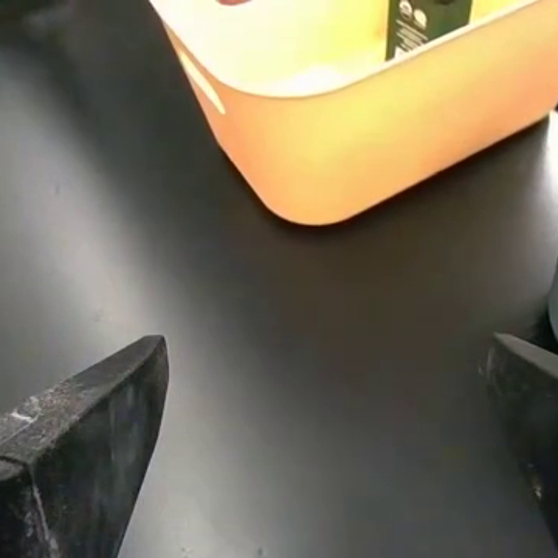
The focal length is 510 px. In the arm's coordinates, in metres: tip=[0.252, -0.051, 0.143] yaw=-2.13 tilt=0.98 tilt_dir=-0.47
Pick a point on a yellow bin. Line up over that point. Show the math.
Yellow bin: at (371, 109)
Going straight down, the gripper lands at: (357, 505)
Offset right in the image ≈ 0.022 m
Offset up in the image ≈ 0.161 m
Image right, in the arm's axes = (cos(yaw), sin(yaw)) = (cos(-2.13), sin(-2.13)) = (-0.531, -0.848)
Image up, in the arm's axes = (-sin(yaw), cos(yaw)) = (0.848, -0.531)
Move = offset right × image right + offset up × image up = 0.022 × (-0.531, -0.848) + 0.161 × (0.848, -0.531) = (0.125, -0.104) m
Goal = tip + move = (0.252, -0.051) + (0.125, -0.104) = (0.377, -0.155) m
Length of the move = √(0.125² + (-0.104)²) = 0.163 m
Lined up to begin with (within 0.02 m)? 0.163 ≥ 0.02, so no
